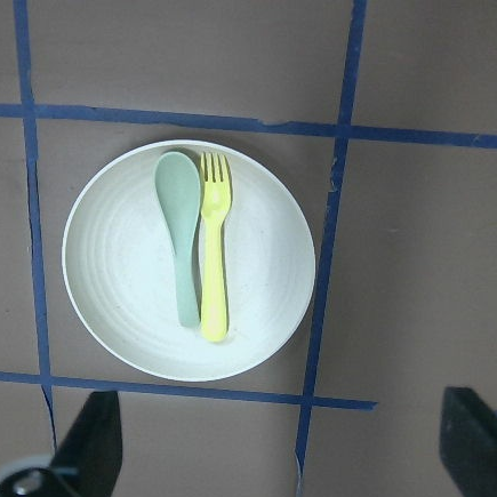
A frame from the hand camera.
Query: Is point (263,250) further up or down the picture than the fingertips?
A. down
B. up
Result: B
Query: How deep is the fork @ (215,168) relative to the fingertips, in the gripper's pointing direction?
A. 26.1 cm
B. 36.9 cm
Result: A
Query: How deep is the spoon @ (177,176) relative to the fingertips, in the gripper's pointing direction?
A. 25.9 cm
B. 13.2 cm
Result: A
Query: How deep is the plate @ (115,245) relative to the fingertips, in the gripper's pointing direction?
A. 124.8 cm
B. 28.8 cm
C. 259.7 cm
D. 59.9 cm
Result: B
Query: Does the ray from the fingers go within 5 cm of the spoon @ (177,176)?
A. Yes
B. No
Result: B
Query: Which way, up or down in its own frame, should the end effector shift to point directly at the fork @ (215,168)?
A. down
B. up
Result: B
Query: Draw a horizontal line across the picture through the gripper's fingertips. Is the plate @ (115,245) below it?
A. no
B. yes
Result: A
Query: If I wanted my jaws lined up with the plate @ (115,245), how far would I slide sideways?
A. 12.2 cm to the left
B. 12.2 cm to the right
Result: A
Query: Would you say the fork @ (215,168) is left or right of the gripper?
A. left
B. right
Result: A
